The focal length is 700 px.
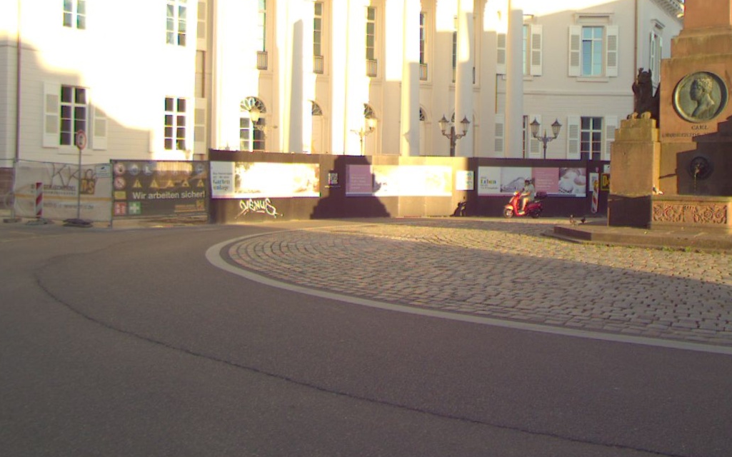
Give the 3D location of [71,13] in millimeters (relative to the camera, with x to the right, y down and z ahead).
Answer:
(-13181, -9333, 31758)

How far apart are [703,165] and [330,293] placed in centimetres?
1004

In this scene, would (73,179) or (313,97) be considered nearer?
(73,179)

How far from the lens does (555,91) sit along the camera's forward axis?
41.1 m

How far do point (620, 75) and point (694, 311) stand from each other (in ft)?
121

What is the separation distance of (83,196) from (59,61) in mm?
11434

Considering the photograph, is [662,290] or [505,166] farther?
[505,166]

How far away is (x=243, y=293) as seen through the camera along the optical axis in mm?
8496

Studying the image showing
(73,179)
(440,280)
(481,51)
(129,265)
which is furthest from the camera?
(481,51)

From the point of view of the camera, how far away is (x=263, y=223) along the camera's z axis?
851 inches

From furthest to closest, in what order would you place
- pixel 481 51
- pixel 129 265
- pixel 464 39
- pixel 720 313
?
1. pixel 481 51
2. pixel 464 39
3. pixel 129 265
4. pixel 720 313

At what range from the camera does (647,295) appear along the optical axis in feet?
26.1

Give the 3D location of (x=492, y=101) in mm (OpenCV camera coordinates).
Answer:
(7533, -7218, 40995)

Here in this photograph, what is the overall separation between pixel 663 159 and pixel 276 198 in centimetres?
1564

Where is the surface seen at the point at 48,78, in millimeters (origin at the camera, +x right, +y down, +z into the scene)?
(-13774, -6303, 30953)

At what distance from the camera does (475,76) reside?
131ft

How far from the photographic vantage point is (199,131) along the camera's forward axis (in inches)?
1417

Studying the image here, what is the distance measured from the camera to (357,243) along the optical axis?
554 inches

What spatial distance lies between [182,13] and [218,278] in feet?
95.2

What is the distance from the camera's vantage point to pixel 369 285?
29.0ft

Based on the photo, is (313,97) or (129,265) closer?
(129,265)

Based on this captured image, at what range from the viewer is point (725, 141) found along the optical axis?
14.3m

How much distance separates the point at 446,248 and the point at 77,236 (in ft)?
31.8
